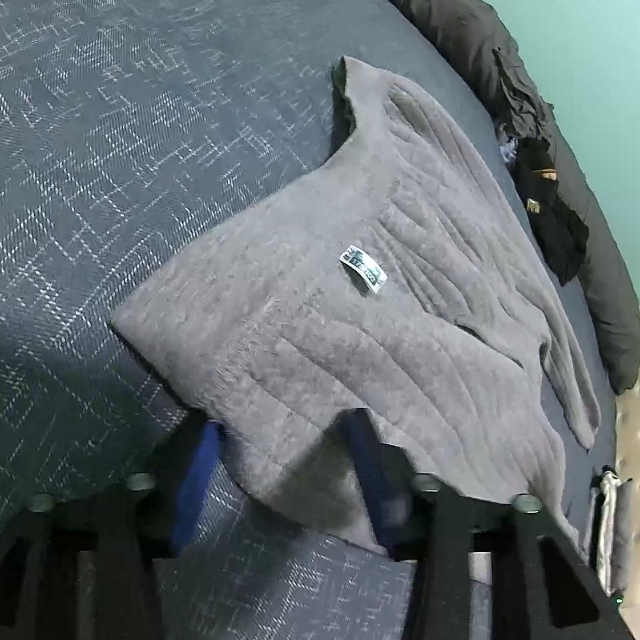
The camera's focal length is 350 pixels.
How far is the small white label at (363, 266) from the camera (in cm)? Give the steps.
Real span ~ 2.4 cm
Opposite edges: (346, 250), (382, 284)
Span in the image = sqrt((382 - 346)**2 + (284 - 250)**2) = 50 px
Distance from the camera = focal length * real span / span in the image = 350 * 2.4 / 50 = 16.8 cm
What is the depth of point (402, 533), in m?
0.065
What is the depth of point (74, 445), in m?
0.084
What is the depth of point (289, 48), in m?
0.204
